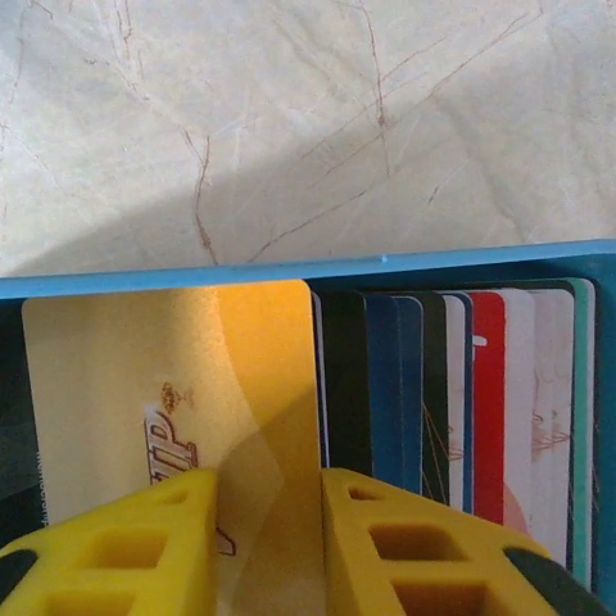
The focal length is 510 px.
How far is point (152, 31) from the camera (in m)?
0.110
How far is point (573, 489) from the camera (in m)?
0.115
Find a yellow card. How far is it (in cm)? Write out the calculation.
Position in the image: (164, 372)
Opposite edges: (38, 463), (319, 447)
Size in the image = √((319 - 38)² + (463 - 447)²) = 281 px
True size ≈ 5.1 cm
Distance from the camera = focal length · true size / size in the image = 510 · 5.1 / 281 = 9.3 cm
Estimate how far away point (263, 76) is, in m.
0.117
